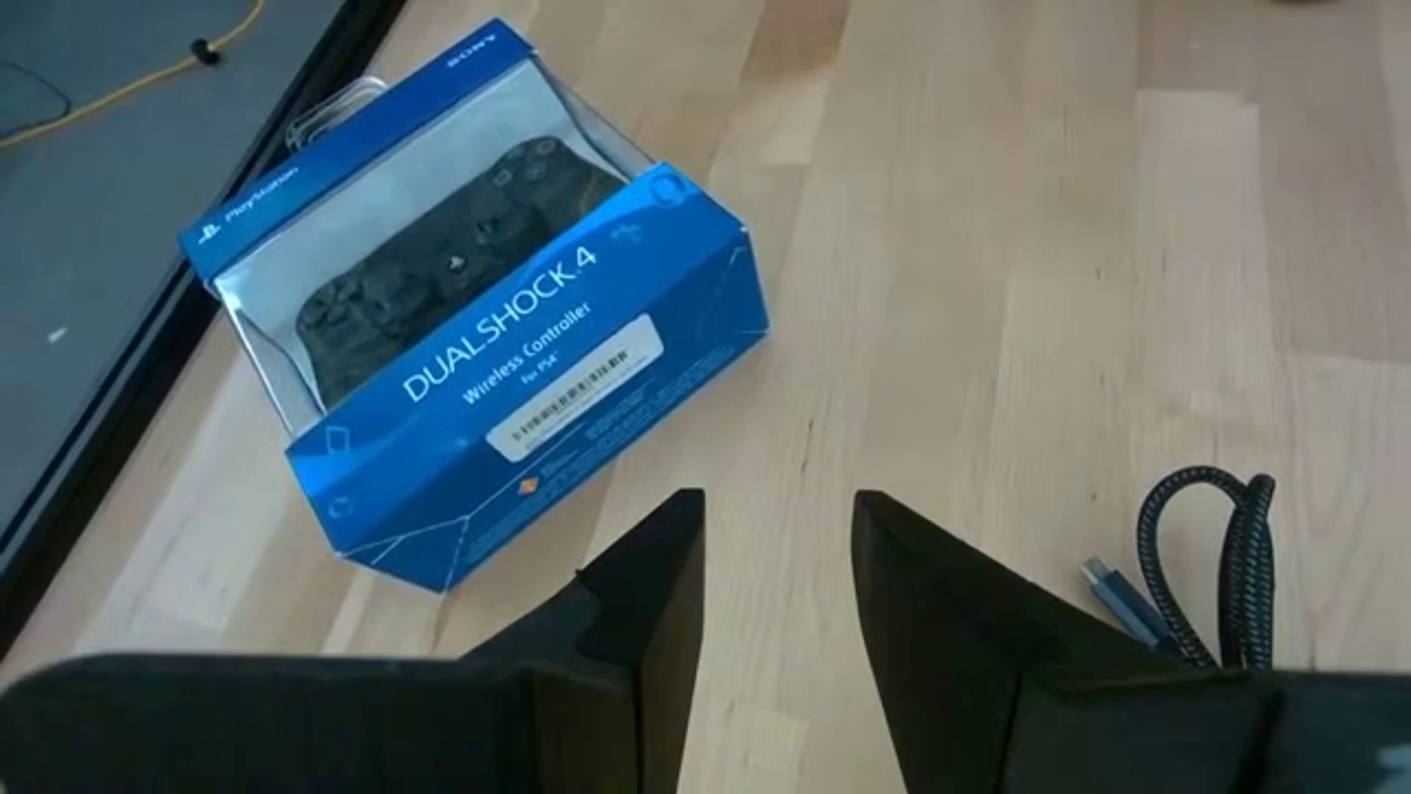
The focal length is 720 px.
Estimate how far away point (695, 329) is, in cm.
26.7
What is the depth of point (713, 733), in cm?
23.9
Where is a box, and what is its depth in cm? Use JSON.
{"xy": [464, 400], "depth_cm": 23.5}
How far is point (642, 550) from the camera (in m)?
0.084
